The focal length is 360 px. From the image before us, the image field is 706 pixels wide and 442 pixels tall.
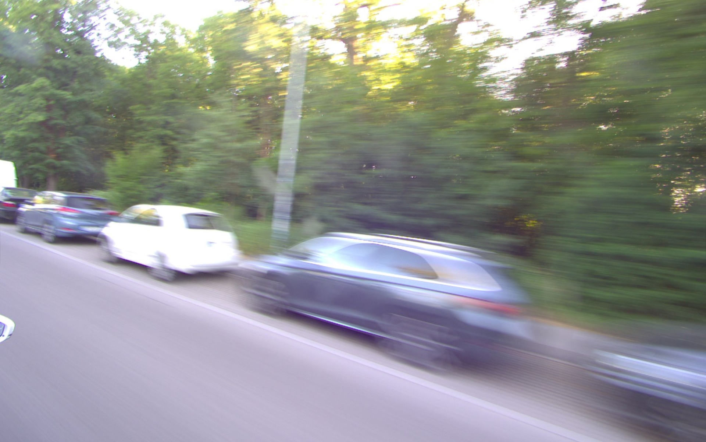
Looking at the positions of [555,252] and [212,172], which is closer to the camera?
[555,252]

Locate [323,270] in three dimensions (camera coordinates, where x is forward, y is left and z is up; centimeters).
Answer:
(519, 45, -55)

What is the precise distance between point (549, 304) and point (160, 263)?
8.15m

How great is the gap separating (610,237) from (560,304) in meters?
1.66

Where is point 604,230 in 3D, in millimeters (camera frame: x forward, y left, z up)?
(7976, -5497, 14)

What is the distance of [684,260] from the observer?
672cm

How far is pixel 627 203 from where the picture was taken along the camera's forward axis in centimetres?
741

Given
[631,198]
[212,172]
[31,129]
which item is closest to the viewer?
[631,198]

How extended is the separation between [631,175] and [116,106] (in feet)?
134

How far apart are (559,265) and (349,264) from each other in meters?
6.09

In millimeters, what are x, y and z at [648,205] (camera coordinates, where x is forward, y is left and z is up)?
(7487, -6066, 503)

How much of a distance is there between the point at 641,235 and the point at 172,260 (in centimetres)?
926

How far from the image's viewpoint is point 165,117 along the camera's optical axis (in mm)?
27074

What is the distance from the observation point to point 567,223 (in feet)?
29.0

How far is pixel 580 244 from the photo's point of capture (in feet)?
26.9

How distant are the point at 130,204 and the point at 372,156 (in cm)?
1364

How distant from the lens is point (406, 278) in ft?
15.0

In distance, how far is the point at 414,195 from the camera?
10.9m

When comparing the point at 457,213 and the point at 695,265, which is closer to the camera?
the point at 695,265

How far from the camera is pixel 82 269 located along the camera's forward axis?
772 centimetres

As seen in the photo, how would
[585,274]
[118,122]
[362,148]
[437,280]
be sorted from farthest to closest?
1. [118,122]
2. [362,148]
3. [585,274]
4. [437,280]

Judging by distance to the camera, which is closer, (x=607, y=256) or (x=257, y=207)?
(x=607, y=256)

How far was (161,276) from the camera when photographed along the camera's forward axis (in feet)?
24.3
